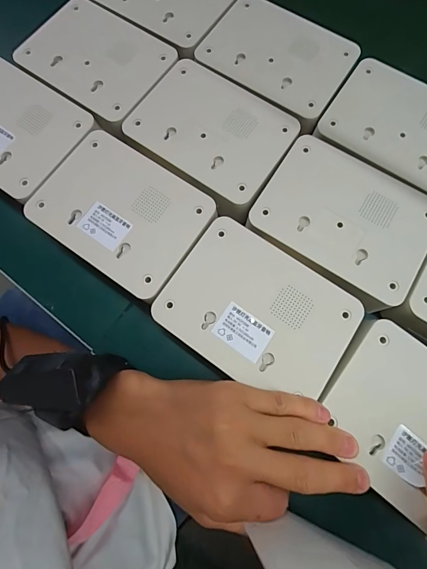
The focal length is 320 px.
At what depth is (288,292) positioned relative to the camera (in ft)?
0.843

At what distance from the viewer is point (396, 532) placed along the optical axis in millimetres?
287

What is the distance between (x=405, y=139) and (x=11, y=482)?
1.469ft

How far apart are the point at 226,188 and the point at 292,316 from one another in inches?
4.66

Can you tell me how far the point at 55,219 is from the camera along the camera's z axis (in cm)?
27.0

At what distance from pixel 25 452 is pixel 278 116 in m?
0.384

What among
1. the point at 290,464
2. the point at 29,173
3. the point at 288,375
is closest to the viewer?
the point at 290,464

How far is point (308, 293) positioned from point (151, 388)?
14.0 centimetres

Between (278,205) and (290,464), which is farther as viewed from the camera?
(278,205)

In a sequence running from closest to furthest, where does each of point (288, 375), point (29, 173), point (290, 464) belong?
point (290, 464)
point (288, 375)
point (29, 173)

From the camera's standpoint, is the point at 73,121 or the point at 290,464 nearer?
the point at 290,464

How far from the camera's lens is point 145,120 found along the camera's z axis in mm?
280

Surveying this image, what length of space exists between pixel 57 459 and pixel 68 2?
1.587 ft

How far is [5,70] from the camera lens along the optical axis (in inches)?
11.51

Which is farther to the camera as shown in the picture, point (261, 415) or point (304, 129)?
point (304, 129)

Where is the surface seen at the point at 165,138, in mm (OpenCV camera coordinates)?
(-43, -133, 278)

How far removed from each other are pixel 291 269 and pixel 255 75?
7.32 inches

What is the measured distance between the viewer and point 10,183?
0.903 feet

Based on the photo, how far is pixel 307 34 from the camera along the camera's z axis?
11.21 inches

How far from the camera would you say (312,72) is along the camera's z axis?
0.928ft

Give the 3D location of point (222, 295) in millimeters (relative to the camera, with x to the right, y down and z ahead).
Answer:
(7, 6, 259)

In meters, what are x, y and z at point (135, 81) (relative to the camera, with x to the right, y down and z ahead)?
(-0.074, -0.195, 0.285)

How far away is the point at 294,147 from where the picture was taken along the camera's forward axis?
27.5 cm
